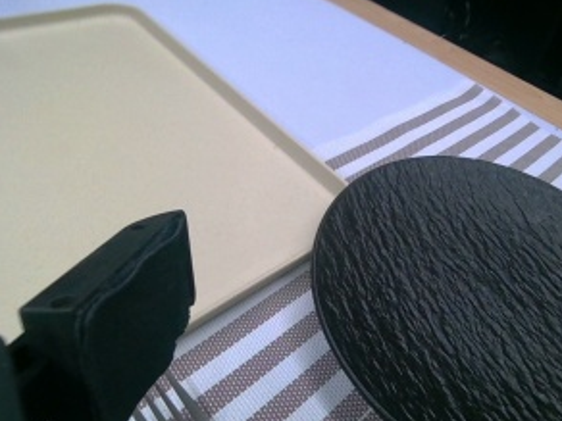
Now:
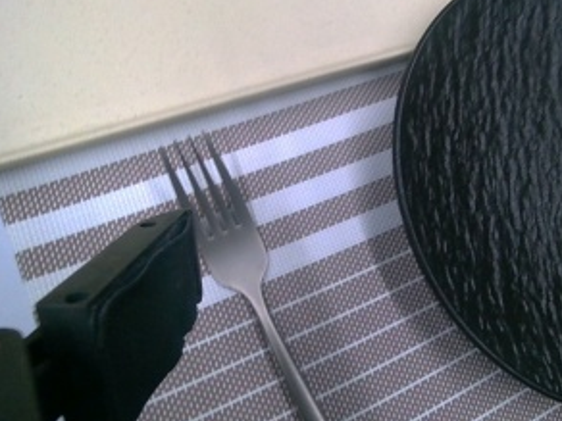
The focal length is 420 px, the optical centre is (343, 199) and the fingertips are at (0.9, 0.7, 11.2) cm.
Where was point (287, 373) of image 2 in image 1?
out of view
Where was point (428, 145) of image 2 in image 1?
[348, 310]
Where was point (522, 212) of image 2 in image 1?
[448, 338]
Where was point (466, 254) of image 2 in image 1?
[416, 389]
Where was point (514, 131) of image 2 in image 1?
[414, 279]
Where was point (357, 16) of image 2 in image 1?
[263, 240]
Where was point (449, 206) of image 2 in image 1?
[384, 353]
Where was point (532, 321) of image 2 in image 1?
out of view
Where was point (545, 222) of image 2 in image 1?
[471, 339]
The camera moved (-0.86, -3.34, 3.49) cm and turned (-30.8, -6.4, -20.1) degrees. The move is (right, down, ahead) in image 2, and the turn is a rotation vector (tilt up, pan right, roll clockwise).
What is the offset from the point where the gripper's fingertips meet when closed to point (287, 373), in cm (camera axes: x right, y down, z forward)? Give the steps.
Same point in image 1: out of view, so can't triangulate
Estimated depth ≈ 16.4 cm
Right of the camera = (x - centre x) * depth / focal length = (287 - 343) * 16.4 / 420 = -2.2 cm
Down from the camera = (y - centre y) * depth / focal length = (373 - 199) * 16.4 / 420 = 6.8 cm
Offset = (right, down, depth) - fingertips = (-2.2, 6.8, 16.4) - (0.9, 0.7, 11.2) = (-3.1, 6.1, 5.2) cm
Would the fingertips close on that exact spot? no
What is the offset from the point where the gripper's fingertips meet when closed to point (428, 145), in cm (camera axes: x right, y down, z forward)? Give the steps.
Same point in image 1: (348, 310)
Lens distortion: small
Without the rotation = (348, 310) rotated by (30.8, 6.4, 20.1) degrees = (397, 87)
Disparity in y = 87 - 145 = -58 px
Pixels from centre = 87 - 199 = -112 px
Depth = (focal length * move down - pixels from centre * move ahead) / disparity = (420 * (-3.34) - (-112) * 3.49) / (-58) = (-1402.8 - (-390.88)) / (-58) = -1011.92 / (-58) = 17.4 cm
Right of the camera = (x - centre x) * depth / focal length = (428 - 343) * 17.4 / 420 = 3.5 cm
Down from the camera = (y - centre y) * depth / focal length = (145 - 199) * 17.4 / 420 = -2.2 cm
Offset = (right, down, depth) - fingertips = (3.5, -2.2, 17.4) - (0.9, 0.7, 11.2) = (2.6, -2.9, 6.2) cm
Would the fingertips close on that exact spot? no
